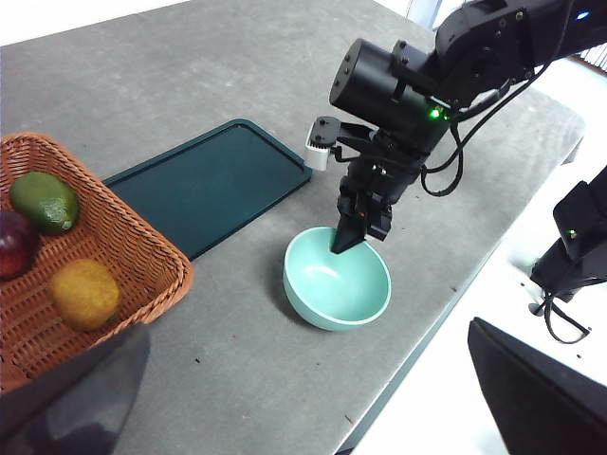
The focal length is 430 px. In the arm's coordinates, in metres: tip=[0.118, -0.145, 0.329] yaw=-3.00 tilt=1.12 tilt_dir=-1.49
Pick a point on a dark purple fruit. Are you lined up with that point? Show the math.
Dark purple fruit: pixel (14, 245)
Going straight down, the gripper lands: below the image
Gap right in the image: about -0.254 m
Gap up in the image: about 0.207 m
Image right, in the arm's axes = (cos(yaw), sin(yaw)) = (cos(-3.00), sin(-3.00)) = (-0.990, -0.141)
Image up, in the arm's axes = (-sin(yaw), cos(yaw)) = (0.141, -0.990)
Move = gap right * image right + gap up * image up = -0.254 * (-0.990, -0.141) + 0.207 * (0.141, -0.990) = (0.281, -0.169) m
New position = tip + move = (0.118, -0.145) + (0.281, -0.169) = (0.399, -0.314) m
Length of the move = sqrt(0.281^2 + (-0.169)^2) = 0.328 m
Lined up (within 0.02 m)? 0.328 >= 0.02, so no
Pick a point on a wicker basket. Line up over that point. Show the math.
Wicker basket: pixel (143, 248)
Going straight down, the gripper lands: below the image
Gap right in the image: about -0.142 m
Gap up in the image: about 0.225 m
Image right, in the arm's axes = (cos(yaw), sin(yaw)) = (cos(-3.00), sin(-3.00)) = (-0.990, -0.141)
Image up, in the arm's axes = (-sin(yaw), cos(yaw)) = (0.141, -0.990)
Move = gap right * image right + gap up * image up = -0.142 * (-0.990, -0.141) + 0.225 * (0.141, -0.990) = (0.172, -0.203) m
New position = tip + move = (0.118, -0.145) + (0.172, -0.203) = (0.290, -0.348) m
Length of the move = sqrt(0.172^2 + (-0.203)^2) = 0.266 m
Lined up before the move (within 0.02 m)? 0.266 >= 0.02, so no
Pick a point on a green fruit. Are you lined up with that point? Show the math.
Green fruit: pixel (44, 201)
Going straight down, the gripper lands: below the image
Gap right in the image: about -0.248 m
Gap up in the image: about 0.262 m
Image right, in the arm's axes = (cos(yaw), sin(yaw)) = (cos(-3.00), sin(-3.00)) = (-0.990, -0.141)
Image up, in the arm's axes = (-sin(yaw), cos(yaw)) = (0.141, -0.990)
Move = gap right * image right + gap up * image up = -0.248 * (-0.990, -0.141) + 0.262 * (0.141, -0.990) = (0.282, -0.224) m
New position = tip + move = (0.118, -0.145) + (0.282, -0.224) = (0.400, -0.369) m
Length of the move = sqrt(0.282^2 + (-0.224)^2) = 0.360 m
Lined up (within 0.02 m)? 0.360 >= 0.02, so no
